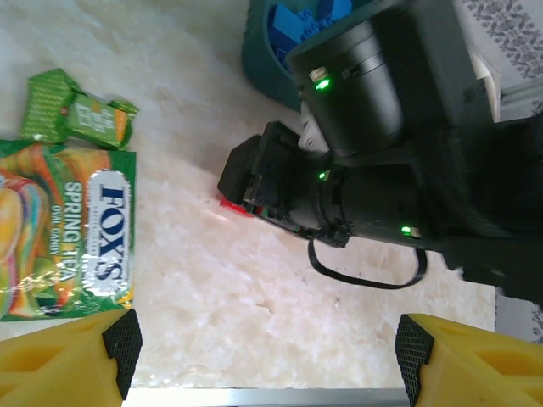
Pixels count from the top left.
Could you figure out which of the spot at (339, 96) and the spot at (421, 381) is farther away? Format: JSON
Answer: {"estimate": "spot at (339, 96)"}
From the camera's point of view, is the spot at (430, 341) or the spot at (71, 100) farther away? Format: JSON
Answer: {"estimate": "spot at (71, 100)"}
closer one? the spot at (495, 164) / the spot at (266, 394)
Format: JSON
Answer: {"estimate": "spot at (495, 164)"}
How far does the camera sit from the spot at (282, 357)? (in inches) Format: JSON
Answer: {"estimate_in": 14.5}
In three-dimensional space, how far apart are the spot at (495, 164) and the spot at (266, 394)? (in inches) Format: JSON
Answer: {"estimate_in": 12.5}
